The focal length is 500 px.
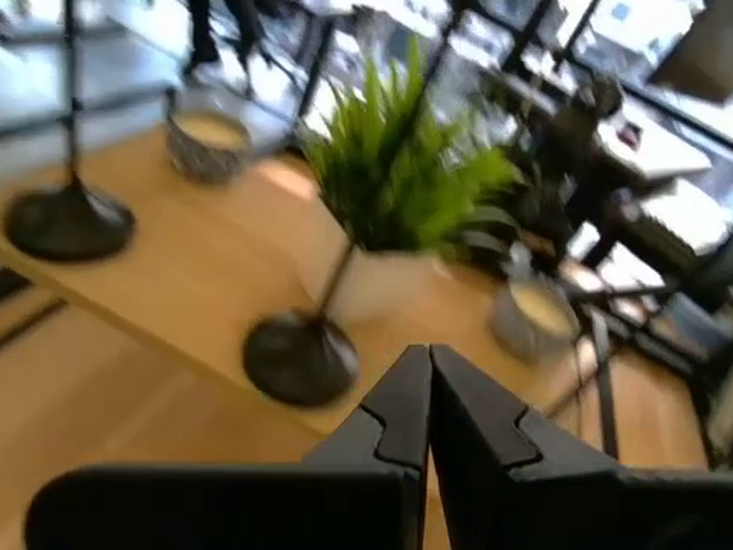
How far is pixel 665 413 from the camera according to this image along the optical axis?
646 millimetres

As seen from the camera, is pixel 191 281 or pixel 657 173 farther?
pixel 657 173

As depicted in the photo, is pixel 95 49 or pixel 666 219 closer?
pixel 666 219

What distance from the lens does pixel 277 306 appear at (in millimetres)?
314

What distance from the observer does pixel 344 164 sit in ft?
0.867

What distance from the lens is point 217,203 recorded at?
14.56 inches

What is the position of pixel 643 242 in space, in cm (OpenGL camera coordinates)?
(54.3, 6.4, -95.0)

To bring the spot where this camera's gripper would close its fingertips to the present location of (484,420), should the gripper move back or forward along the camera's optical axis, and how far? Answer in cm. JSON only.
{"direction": "back", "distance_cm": 4.0}

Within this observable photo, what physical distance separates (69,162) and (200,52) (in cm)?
299.3

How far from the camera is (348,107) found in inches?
10.29

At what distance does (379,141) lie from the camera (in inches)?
9.87

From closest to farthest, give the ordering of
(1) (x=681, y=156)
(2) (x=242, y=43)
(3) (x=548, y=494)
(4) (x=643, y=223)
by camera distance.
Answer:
1. (3) (x=548, y=494)
2. (4) (x=643, y=223)
3. (1) (x=681, y=156)
4. (2) (x=242, y=43)

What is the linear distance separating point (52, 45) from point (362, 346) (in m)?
2.951

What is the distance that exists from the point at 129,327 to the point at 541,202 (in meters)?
0.442

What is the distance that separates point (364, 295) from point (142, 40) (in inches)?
129.10

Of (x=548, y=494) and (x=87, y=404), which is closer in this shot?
(x=548, y=494)

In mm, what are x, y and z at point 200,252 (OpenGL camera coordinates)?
(-108, 14, -325)

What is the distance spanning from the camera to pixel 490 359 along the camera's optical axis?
35.4cm

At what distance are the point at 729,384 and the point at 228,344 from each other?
0.698 m

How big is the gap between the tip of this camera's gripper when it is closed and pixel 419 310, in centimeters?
25.7

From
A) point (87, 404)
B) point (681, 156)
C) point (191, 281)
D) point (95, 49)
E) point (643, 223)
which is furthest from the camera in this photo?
point (95, 49)

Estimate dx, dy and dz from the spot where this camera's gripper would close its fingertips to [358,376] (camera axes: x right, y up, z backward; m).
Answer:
(-0.018, -0.040, -0.184)

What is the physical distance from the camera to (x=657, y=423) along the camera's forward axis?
622 mm

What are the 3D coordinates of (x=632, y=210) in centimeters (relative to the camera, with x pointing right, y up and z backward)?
(54.0, 13.1, -98.5)

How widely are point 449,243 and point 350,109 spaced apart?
0.090m

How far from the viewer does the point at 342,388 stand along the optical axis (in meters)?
0.275

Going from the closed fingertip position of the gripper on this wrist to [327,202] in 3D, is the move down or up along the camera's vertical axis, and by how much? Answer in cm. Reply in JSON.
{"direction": "up", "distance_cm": 6.2}
